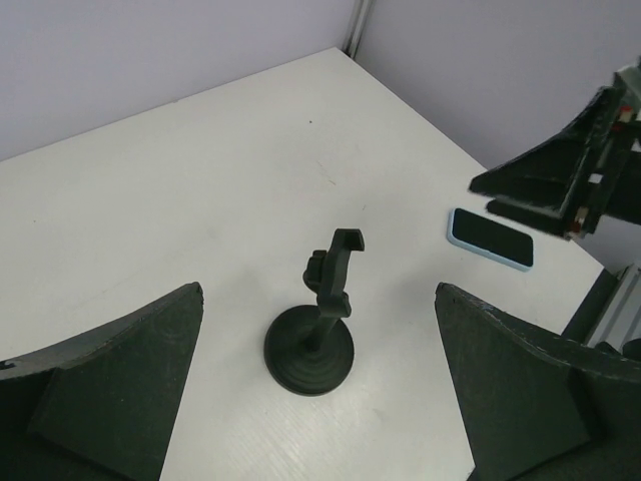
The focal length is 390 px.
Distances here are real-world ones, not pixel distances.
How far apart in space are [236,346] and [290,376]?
0.247 feet

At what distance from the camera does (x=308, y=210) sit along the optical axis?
60.7 centimetres

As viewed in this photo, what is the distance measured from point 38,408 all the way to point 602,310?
0.768 metres

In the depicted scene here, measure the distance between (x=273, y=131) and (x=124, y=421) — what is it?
2.093ft

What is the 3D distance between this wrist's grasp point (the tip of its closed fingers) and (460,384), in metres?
0.058

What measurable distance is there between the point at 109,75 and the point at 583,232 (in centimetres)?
62.2

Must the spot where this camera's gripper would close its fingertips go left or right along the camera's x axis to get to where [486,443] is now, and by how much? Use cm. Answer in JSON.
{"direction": "right", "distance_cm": 4.5}

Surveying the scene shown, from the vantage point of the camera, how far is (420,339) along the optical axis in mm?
533

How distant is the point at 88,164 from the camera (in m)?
0.563

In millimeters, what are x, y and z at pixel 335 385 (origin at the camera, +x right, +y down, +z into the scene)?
(14, 164, 465)

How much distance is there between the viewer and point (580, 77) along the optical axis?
62.3cm

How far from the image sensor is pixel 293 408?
1.477 ft

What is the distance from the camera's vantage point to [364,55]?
2.917 ft

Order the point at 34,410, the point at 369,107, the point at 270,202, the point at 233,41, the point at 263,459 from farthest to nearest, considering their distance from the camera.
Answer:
1. the point at 369,107
2. the point at 233,41
3. the point at 270,202
4. the point at 263,459
5. the point at 34,410

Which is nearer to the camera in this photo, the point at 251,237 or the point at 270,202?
the point at 251,237

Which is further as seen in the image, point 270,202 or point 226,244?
point 270,202

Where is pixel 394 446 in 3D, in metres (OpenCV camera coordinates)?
(0.082, 0.231, 0.452)

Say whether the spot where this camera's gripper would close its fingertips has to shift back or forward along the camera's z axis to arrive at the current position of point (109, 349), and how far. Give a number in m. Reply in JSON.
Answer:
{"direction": "back", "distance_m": 0.064}

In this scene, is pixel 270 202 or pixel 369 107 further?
pixel 369 107

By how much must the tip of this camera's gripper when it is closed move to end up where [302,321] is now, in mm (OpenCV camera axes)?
(-23, 76, 341)

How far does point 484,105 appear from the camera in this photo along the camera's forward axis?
75.3 cm

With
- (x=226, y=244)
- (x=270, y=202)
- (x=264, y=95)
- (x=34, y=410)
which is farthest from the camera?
(x=264, y=95)

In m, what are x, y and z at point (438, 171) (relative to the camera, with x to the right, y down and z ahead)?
(0.211, -0.137, 0.721)

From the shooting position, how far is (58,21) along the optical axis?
0.470 metres

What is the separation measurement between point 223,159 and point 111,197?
17.3cm

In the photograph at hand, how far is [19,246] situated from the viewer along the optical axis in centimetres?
47.8

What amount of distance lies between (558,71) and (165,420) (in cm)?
76.1
